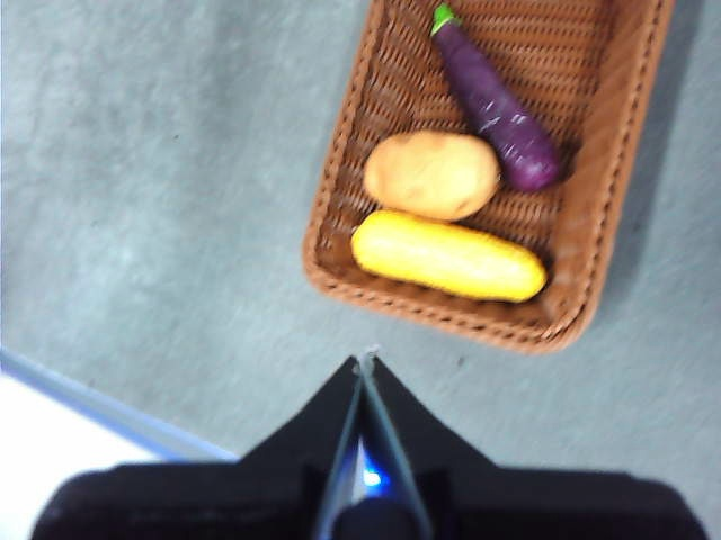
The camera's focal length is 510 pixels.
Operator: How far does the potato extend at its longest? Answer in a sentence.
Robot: Taking its longest dimension, the potato measures about 9.1 centimeters.
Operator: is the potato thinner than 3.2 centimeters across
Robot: No
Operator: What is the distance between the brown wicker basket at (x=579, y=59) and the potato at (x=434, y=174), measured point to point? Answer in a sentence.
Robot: From the brown wicker basket at (x=579, y=59) to the potato at (x=434, y=174) it is 14.8 centimeters.
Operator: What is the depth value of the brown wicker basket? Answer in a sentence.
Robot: The range from the camera to the brown wicker basket is 36.7 centimeters.
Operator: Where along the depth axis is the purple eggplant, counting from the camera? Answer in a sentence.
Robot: The purple eggplant has a depth from the camera of 33.3 centimeters.
